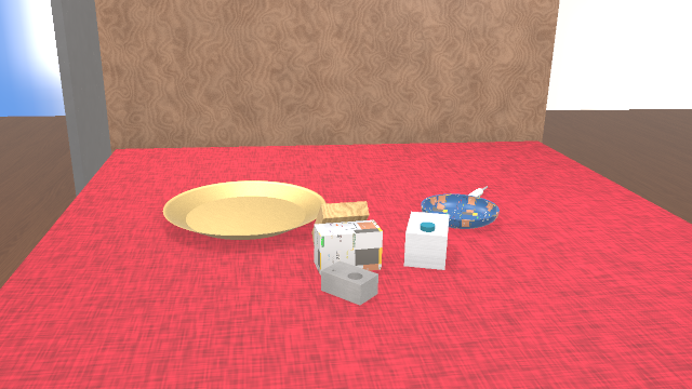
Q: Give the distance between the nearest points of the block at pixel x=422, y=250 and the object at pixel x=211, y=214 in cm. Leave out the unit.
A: 15.3
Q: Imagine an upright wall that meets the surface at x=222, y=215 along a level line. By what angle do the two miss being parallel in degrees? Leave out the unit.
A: 90
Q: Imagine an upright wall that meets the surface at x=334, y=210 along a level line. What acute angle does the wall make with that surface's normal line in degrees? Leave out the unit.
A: 45
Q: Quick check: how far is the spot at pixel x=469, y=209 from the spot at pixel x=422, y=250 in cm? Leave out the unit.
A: 27.5
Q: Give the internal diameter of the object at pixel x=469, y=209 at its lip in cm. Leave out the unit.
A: 13.0
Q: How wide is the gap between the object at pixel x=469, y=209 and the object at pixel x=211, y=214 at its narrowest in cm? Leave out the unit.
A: 16.9
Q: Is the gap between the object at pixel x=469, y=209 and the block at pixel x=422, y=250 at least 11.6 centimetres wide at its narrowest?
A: no
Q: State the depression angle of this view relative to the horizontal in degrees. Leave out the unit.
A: 19
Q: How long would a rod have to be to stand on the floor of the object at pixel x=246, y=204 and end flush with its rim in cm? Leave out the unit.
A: 2.0
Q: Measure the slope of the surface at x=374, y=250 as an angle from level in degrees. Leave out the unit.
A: 90
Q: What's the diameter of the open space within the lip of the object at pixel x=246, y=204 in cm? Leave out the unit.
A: 27.4
